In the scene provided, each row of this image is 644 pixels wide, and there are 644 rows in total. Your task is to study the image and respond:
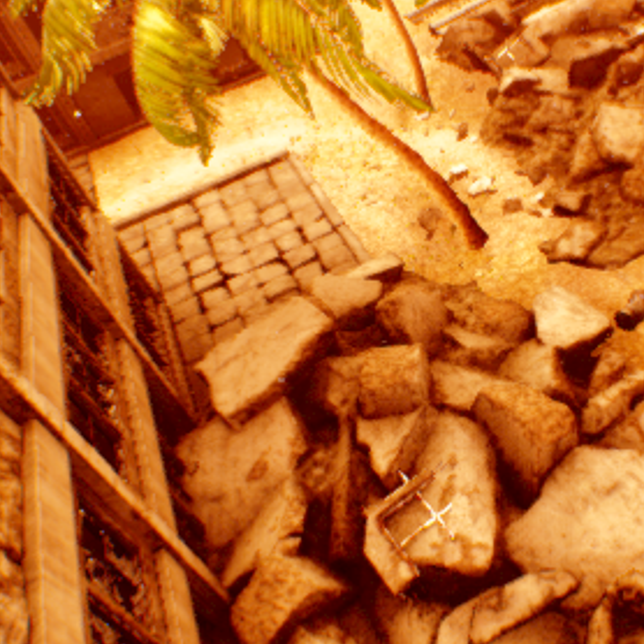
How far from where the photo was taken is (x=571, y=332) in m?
14.7

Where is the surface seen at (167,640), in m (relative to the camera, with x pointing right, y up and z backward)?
(-1.81, -3.99, -9.95)

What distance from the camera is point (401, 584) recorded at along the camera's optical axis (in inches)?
439

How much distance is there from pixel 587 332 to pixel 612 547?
4782 millimetres

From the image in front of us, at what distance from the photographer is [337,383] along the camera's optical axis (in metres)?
14.4

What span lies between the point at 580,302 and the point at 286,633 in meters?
8.95

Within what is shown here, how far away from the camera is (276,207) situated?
2303 centimetres

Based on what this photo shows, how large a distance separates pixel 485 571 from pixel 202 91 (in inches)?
422

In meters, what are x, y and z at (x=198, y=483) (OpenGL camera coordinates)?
(-2.18, -3.04, -14.85)

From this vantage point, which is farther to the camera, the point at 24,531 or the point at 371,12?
the point at 371,12

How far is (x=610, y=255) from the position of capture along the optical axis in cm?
1650

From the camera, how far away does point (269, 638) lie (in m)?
11.0

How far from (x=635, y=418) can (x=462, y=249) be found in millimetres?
7260

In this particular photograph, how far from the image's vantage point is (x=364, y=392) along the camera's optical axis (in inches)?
520

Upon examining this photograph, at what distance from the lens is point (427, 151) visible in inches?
877

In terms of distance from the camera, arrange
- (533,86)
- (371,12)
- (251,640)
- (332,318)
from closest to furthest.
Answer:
1. (251,640)
2. (332,318)
3. (533,86)
4. (371,12)

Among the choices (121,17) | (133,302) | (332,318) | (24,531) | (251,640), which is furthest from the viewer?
(121,17)

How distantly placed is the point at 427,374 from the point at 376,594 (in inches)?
160

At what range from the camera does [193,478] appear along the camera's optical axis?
15.0 metres

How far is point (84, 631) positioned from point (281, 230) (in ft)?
50.6

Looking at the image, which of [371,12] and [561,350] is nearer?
[561,350]

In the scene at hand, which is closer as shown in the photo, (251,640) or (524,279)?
(251,640)

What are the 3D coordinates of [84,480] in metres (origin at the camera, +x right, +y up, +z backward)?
(-2.82, -1.96, -10.02)
